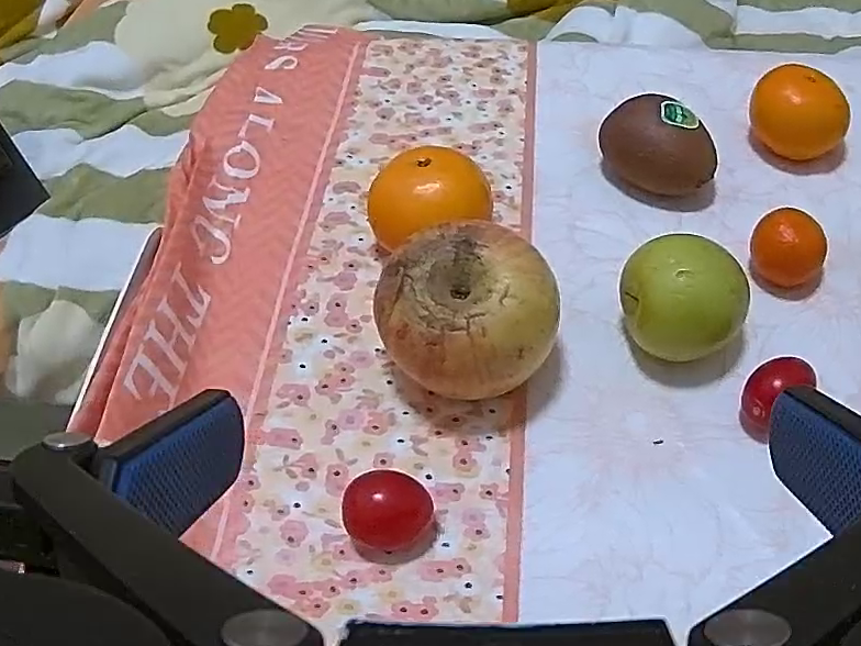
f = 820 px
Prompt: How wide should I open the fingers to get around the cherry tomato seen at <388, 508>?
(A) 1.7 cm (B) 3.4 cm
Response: B

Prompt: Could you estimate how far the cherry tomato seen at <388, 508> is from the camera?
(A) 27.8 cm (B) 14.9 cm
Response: A

